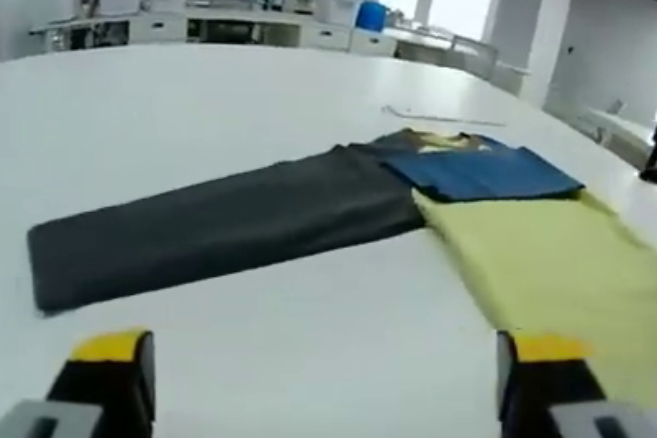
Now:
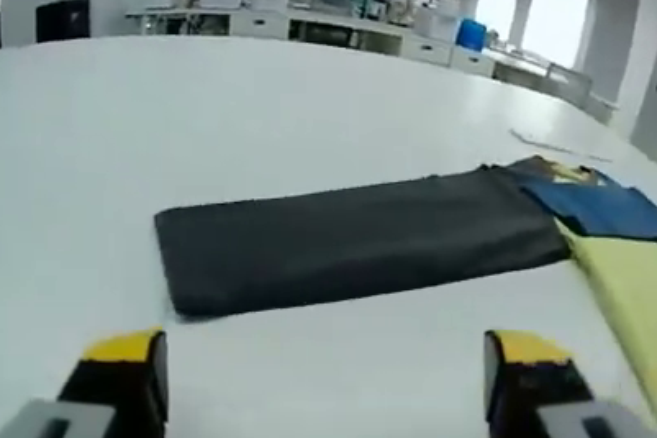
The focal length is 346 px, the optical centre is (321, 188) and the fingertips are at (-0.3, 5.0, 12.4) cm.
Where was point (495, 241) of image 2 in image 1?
[330, 219]
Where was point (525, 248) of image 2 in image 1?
[368, 222]
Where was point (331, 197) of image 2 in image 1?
[182, 193]
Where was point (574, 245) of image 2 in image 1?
[428, 213]
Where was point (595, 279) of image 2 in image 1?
[451, 245]
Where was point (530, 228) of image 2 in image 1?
[373, 202]
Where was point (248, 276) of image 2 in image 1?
[98, 273]
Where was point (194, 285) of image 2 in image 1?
[55, 286]
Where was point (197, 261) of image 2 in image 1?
[59, 266]
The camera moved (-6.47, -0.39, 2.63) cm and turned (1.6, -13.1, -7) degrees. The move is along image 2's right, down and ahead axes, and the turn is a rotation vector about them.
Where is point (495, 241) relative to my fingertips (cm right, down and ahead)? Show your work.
Match in image 1: (330, 219)
Lens distortion: too large to triangulate
Depth by eye: about 23.9 cm
Right of the camera: about 13.3 cm
Down from the camera: about 4.1 cm
Offset = (right, down, depth) - fingertips = (13.3, 4.1, 23.9) - (-0.3, 5.0, 12.4) = (13.6, -0.9, 11.5) cm
Between the fingers? no
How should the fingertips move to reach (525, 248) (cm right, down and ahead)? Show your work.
Match in image 1: (368, 222)
Lens distortion: too large to triangulate
Depth by eye: about 23.9 cm
Right of the camera: about 16.2 cm
Down from the camera: about 4.8 cm
Offset = (right, down, depth) - fingertips = (16.2, 4.8, 23.9) - (-0.3, 5.0, 12.4) = (16.5, -0.2, 11.5) cm
Between the fingers? no
